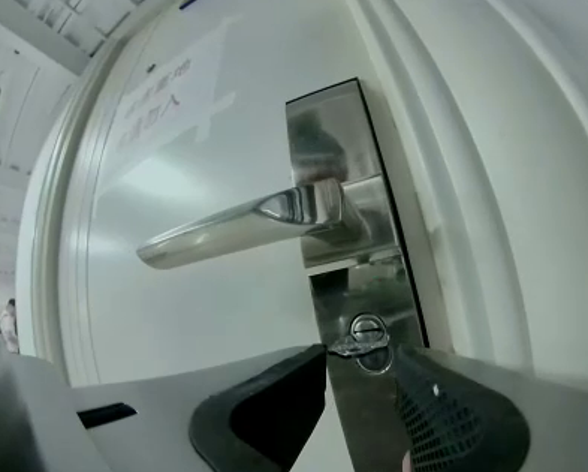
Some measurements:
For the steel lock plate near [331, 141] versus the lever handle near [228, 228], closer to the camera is the lever handle.
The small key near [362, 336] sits 12.0 cm from the camera.
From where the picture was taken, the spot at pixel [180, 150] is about 25.8 cm away.
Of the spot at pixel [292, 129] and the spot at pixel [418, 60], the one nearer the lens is the spot at pixel [418, 60].
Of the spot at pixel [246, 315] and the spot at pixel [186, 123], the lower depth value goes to the spot at pixel [246, 315].
